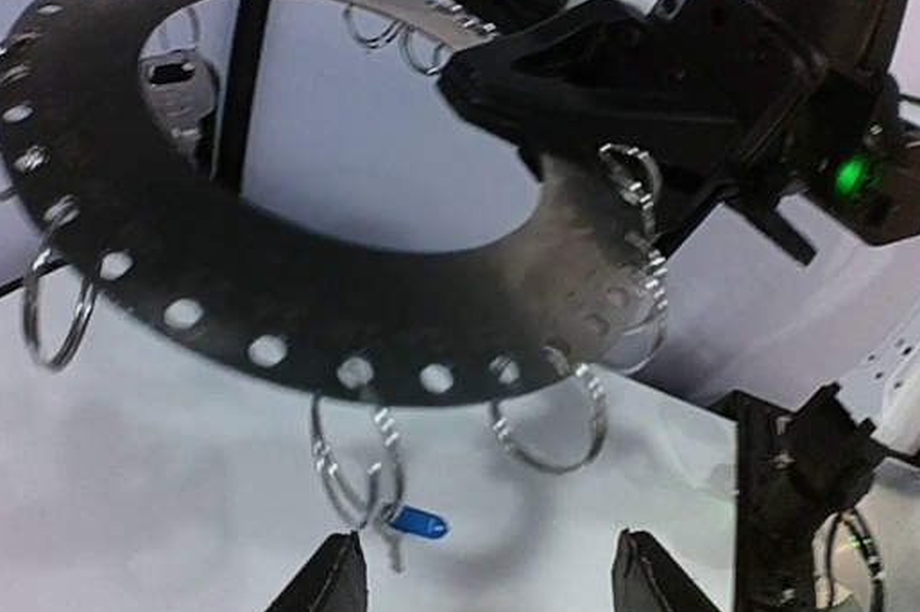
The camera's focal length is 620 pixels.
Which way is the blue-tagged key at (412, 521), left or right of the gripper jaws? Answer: left
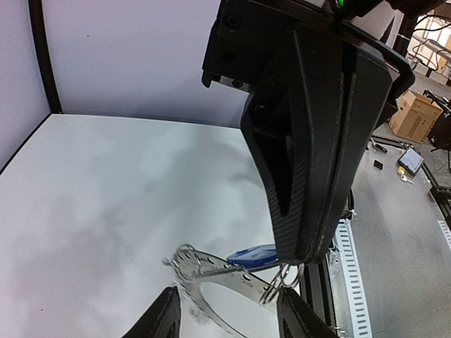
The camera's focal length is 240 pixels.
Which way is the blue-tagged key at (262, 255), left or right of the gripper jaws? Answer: right
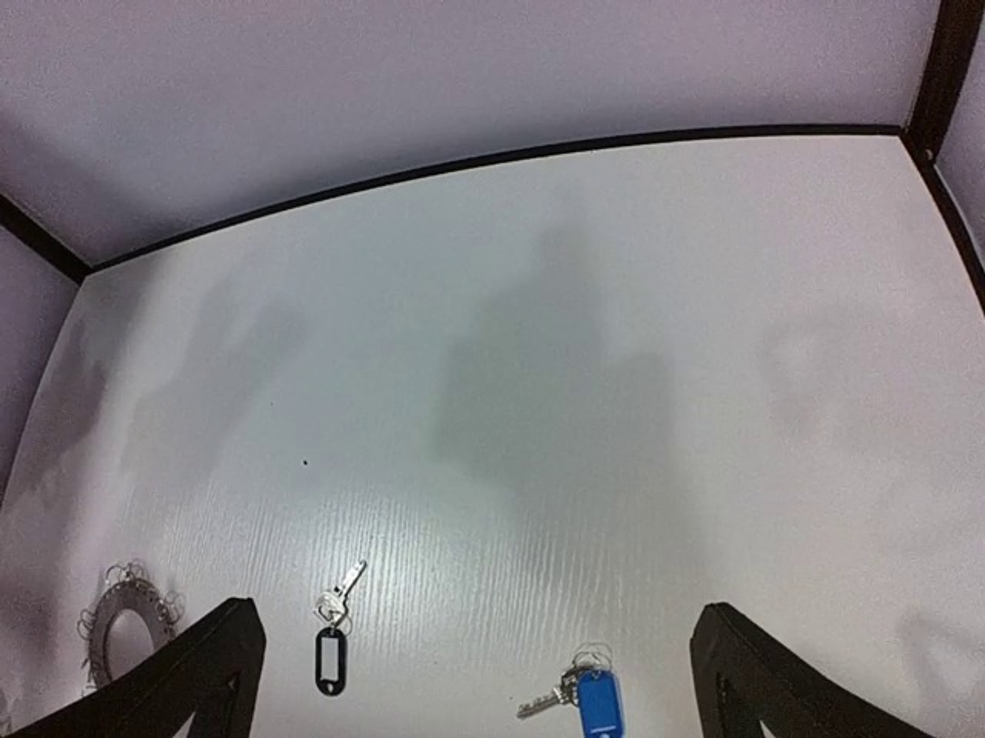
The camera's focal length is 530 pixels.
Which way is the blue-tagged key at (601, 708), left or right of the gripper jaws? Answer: right
